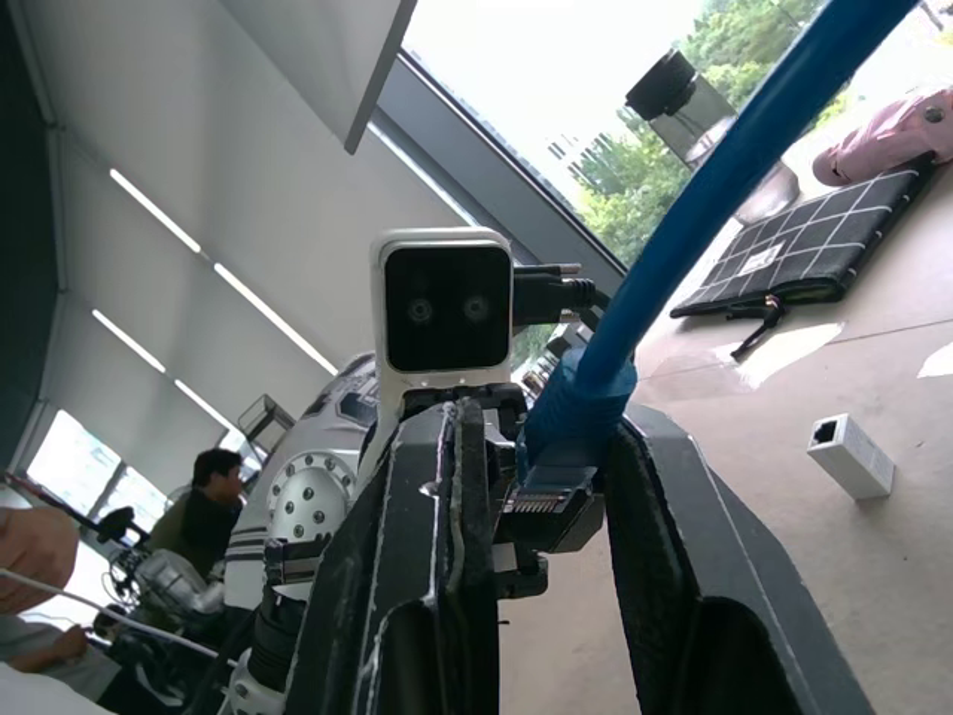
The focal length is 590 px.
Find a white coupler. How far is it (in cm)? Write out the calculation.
Pixel: (852, 456)
Edges: (833, 477), (871, 439)
Apparent size = √((871 − 833)² + (477 − 439)²) = 54 px
Real size ≈ 2.4 cm
Distance from the camera = focal length × real size / apparent size = 590 × 2.4 / 54 = 26.2 cm
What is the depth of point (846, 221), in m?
0.433
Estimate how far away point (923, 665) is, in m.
0.193
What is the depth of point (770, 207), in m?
0.611
